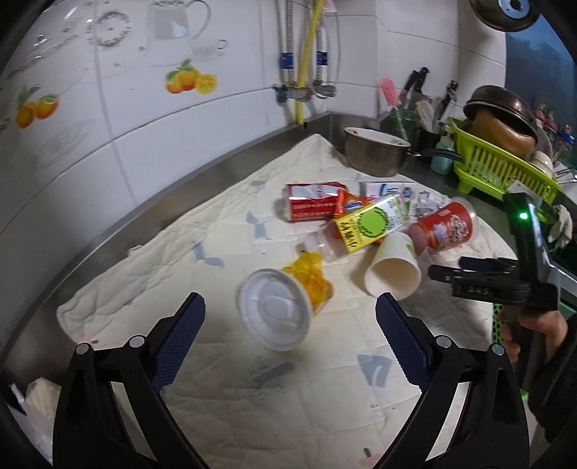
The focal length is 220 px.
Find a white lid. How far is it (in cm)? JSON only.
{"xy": [275, 303], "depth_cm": 24.6}
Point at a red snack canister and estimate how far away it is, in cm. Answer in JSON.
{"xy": [453, 225], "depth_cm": 28.5}
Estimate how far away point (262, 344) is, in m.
0.236
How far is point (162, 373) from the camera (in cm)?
6.3
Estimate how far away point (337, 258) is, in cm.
33.5
